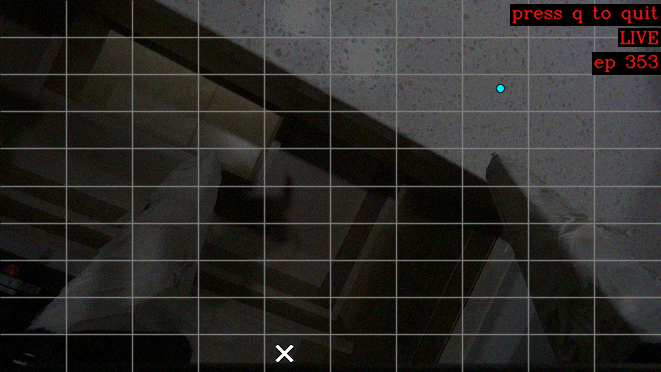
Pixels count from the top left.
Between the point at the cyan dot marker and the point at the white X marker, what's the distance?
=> 97.1 cm.
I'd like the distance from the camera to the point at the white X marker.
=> 100.9 cm.
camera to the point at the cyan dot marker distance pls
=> 25.5 cm.
